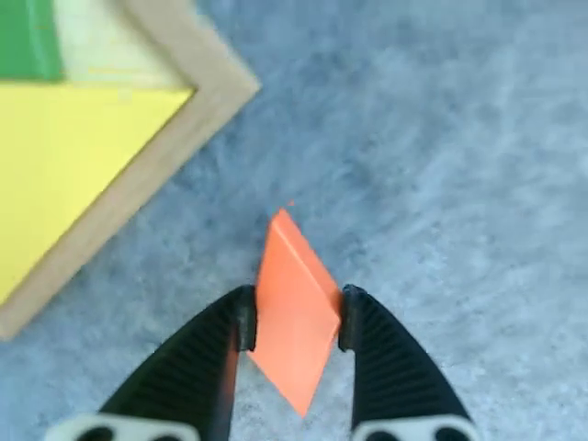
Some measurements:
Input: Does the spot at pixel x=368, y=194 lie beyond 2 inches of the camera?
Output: Yep
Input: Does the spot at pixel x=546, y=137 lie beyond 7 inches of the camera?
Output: Nope
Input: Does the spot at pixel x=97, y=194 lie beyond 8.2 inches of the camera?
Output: Nope
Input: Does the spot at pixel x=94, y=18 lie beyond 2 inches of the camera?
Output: Yep
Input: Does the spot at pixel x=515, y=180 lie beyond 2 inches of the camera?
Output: Yep
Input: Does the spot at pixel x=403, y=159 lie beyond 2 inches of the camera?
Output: Yep
